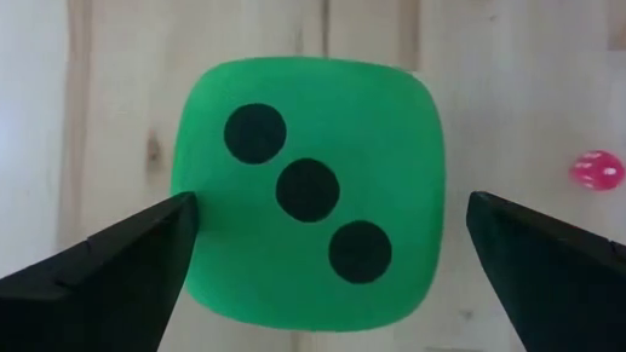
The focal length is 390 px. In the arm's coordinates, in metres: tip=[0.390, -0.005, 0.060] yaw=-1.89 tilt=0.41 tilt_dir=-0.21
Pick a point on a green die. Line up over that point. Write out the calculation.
Green die: pixel (309, 163)
Going straight down, the gripper lands at: (336, 206)
Error right in the picture ≈ -0.007 m
Error up in the picture ≈ 0.012 m
Picture right, in the arm's axes = (cos(yaw), sin(yaw)) = (cos(-1.89), sin(-1.89)) = (-0.314, -0.949)
Picture up, in the arm's axes = (-sin(yaw), cos(yaw)) = (0.949, -0.314)
Move = error right × picture right + error up × picture up = -0.007 × (-0.314, -0.949) + 0.012 × (0.949, -0.314) = (0.014, 0.003) m
Target = tip + move = (0.390, -0.005) + (0.014, 0.003) = (0.404, -0.002) m
Distance to move = √(0.014² + 0.003²) = 0.014 m
Lined up before the move (within 0.02 m)? 0.014 < 0.02, so yes
